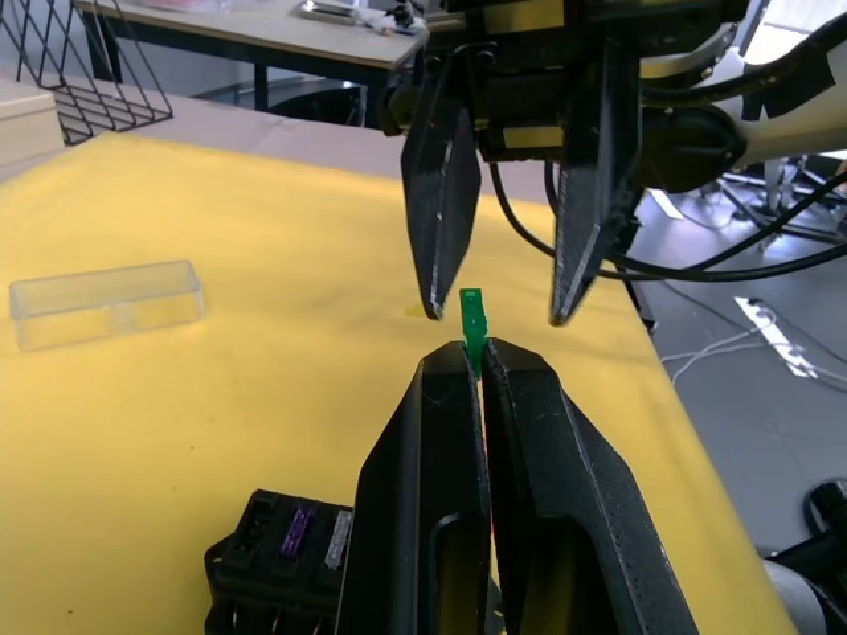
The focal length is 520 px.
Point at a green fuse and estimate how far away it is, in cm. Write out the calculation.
Position in the image: (471, 318)
Edges: (470, 289), (480, 377)
Apparent size = √((480 - 470)² + (377 - 289)²) = 89 px
Real size ≈ 1.7 cm
Distance = focal length × real size / apparent size = 520 × 1.7 / 89 = 9.9 cm
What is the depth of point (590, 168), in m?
0.108
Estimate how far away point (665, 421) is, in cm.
29.8
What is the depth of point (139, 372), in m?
0.263
